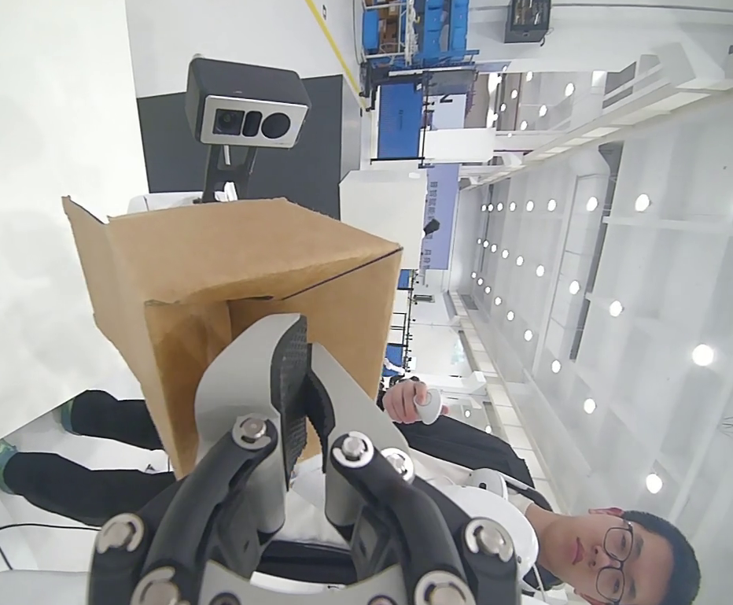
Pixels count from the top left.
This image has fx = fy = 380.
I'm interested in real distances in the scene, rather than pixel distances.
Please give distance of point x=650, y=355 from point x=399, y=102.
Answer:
5.24 m
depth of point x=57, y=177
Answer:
0.43 m
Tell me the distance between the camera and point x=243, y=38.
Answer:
2.39 m
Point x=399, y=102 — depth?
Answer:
6.59 m
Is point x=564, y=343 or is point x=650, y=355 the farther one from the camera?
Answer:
point x=564, y=343
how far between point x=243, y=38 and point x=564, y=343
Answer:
6.51 m
